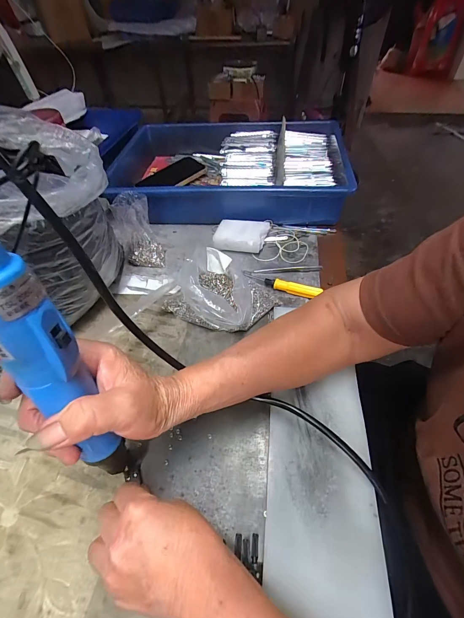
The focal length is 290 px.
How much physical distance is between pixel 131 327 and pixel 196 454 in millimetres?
149

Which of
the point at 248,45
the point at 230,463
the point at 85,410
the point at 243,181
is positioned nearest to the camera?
the point at 85,410

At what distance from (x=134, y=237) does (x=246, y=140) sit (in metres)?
0.333

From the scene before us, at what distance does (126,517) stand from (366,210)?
5.761ft

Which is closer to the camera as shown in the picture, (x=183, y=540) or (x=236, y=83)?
(x=183, y=540)

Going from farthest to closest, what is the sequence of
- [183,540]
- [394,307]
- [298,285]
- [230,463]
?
[298,285] > [230,463] > [394,307] > [183,540]

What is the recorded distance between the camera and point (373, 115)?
6.129 feet

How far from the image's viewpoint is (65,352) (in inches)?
6.20

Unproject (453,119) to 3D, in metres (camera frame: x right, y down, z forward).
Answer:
(1.325, -1.135, 1.758)

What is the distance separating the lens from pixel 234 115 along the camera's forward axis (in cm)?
156.6

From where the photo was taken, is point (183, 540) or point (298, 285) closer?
point (183, 540)

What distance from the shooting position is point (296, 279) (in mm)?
438

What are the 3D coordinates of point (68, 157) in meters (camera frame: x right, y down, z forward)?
(-0.183, -0.170, 0.330)

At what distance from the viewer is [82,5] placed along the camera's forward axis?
130.7 cm

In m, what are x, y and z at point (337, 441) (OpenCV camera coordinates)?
(0.096, 0.121, 0.268)

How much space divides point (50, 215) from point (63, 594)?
0.289 metres

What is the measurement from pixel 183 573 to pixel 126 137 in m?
0.818

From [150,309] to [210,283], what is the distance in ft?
0.300

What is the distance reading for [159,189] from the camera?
1.551 ft

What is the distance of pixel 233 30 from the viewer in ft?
4.261

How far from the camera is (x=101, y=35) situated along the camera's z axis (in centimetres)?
144.0

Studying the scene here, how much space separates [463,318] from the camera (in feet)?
0.691

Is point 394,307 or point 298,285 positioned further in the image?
point 298,285
